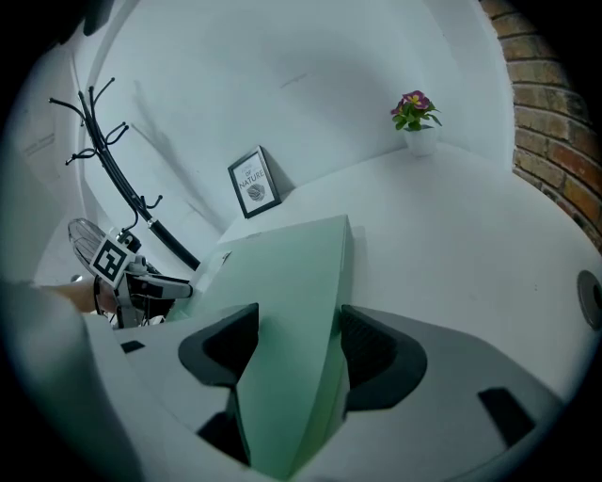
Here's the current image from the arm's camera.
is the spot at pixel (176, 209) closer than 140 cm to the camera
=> yes
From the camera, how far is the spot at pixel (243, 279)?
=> approx. 13.6 cm
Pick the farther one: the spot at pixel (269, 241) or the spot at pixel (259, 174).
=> the spot at pixel (259, 174)
